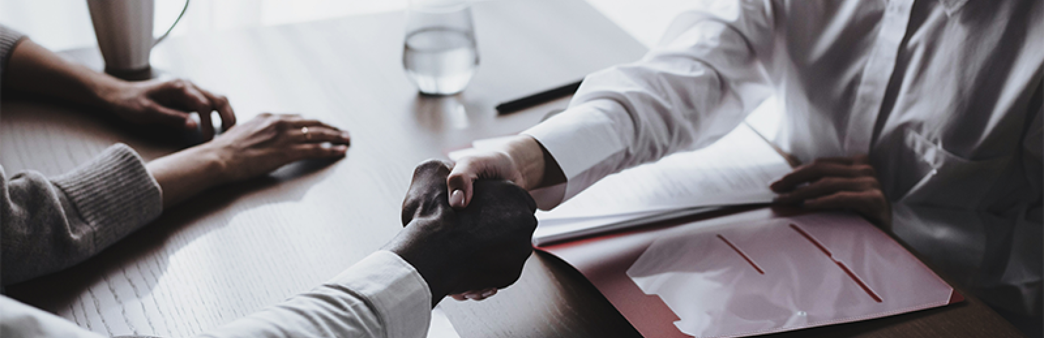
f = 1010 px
What's the actual width across the black pen at (538, 98) (inches)?

0.4 inches wide.

Depth of the black pen at (538, 98) from the viewer (inches)?

Roughly 41.5 inches.

